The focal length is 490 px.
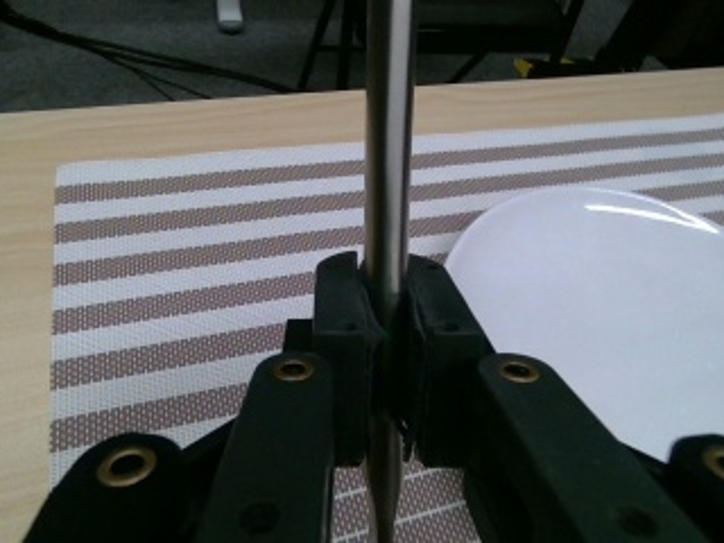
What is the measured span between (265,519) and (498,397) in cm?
3.5

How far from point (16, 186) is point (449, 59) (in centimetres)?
141.8

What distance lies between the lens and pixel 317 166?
0.258 metres

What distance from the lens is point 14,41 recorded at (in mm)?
1245

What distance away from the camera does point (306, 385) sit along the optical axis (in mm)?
68

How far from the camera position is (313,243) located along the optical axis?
0.747ft

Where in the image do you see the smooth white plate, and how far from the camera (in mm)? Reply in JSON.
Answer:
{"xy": [636, 306], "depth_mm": 232}

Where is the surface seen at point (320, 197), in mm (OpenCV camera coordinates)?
(-21, -37, 245)

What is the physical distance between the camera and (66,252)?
203 mm

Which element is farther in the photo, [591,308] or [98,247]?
[591,308]

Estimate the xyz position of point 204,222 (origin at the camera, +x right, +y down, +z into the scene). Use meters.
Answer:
(-0.073, -0.023, 0.224)

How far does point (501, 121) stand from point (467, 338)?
0.260 m

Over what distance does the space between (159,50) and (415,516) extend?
1.465m

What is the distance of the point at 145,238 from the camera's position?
0.213 metres

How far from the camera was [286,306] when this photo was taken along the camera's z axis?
0.206 meters

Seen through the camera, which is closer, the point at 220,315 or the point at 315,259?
the point at 220,315

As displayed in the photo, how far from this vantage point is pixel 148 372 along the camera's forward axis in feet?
0.589

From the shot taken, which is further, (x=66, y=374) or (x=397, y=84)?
(x=66, y=374)
